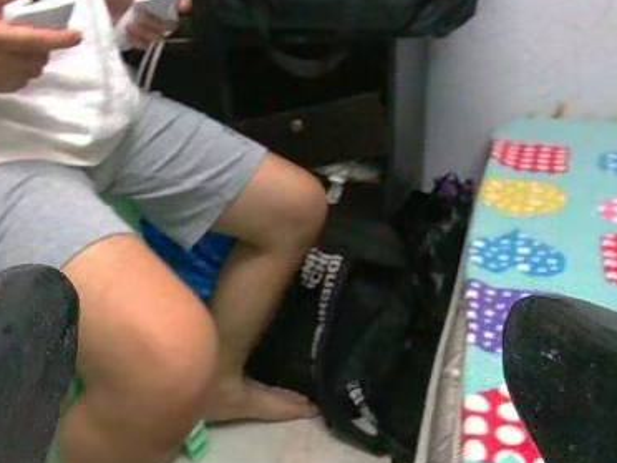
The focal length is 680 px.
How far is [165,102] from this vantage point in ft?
3.072

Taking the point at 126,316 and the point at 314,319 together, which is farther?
the point at 314,319

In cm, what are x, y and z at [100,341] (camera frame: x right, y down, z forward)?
(-18.9, 9.9, 59.1)

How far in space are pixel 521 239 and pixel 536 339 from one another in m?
0.873

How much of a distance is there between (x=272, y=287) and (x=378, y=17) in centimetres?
42.9

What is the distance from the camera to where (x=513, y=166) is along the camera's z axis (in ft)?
3.781

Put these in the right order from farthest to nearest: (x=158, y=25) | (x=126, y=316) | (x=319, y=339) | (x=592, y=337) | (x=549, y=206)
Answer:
(x=319, y=339) → (x=549, y=206) → (x=158, y=25) → (x=126, y=316) → (x=592, y=337)

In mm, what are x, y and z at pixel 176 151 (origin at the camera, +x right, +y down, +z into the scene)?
(-178, -106, 900)

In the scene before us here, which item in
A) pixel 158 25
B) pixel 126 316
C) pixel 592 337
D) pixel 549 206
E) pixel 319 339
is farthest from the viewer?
pixel 319 339

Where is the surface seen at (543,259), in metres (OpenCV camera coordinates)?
(0.297, 0.038, 0.884)

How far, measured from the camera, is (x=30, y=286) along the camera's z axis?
0.087 m

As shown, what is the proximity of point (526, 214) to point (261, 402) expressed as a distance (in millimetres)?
538

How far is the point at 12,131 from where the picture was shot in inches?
27.60

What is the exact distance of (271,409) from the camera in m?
1.177

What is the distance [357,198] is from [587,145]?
1.369ft

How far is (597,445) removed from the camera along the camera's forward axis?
81 mm

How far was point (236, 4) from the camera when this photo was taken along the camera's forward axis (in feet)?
3.540

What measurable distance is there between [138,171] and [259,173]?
0.169 metres

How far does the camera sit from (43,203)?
657 mm

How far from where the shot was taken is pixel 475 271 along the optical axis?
2.822 ft

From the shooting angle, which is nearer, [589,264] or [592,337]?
[592,337]

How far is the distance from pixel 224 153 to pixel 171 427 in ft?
1.406

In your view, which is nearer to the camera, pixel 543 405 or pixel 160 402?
pixel 543 405
